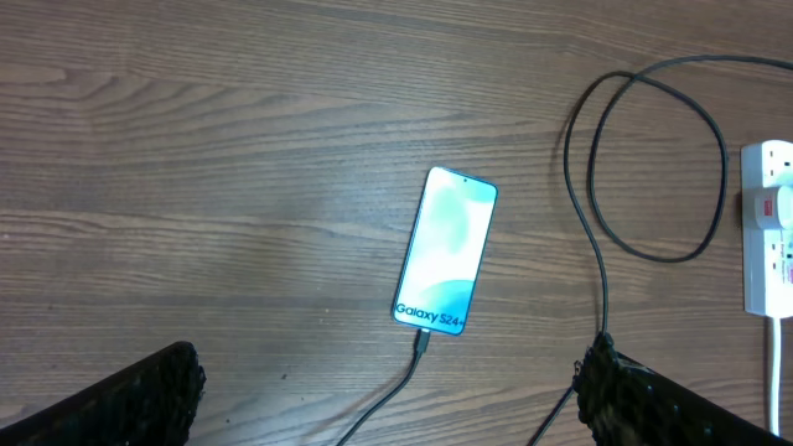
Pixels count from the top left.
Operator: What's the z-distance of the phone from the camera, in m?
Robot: 0.402 metres
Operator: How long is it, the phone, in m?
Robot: 0.158 metres
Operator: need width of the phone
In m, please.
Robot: 0.075 metres
